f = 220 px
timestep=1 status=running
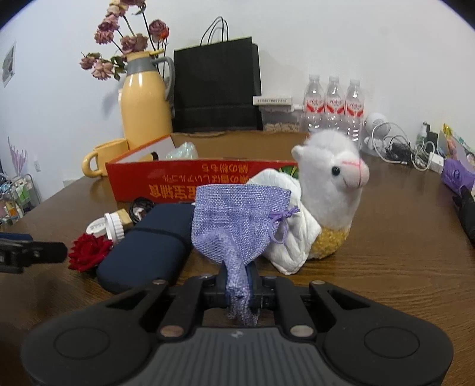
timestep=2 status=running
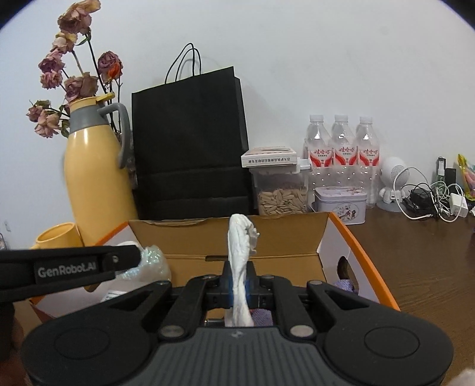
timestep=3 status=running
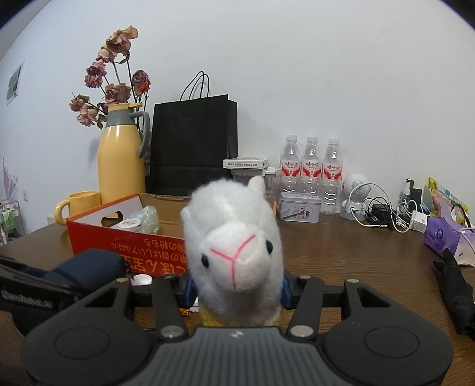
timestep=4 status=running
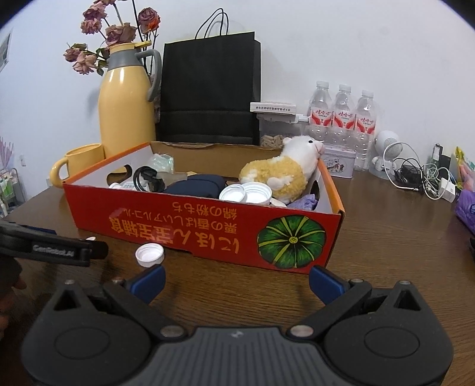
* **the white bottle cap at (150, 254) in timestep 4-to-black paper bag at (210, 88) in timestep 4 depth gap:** 10 in.
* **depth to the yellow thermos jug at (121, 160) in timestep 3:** 20 in.
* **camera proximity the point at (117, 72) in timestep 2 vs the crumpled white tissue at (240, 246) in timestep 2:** The crumpled white tissue at (240, 246) in timestep 2.
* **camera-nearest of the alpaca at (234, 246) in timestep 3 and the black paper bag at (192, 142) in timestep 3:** The alpaca.
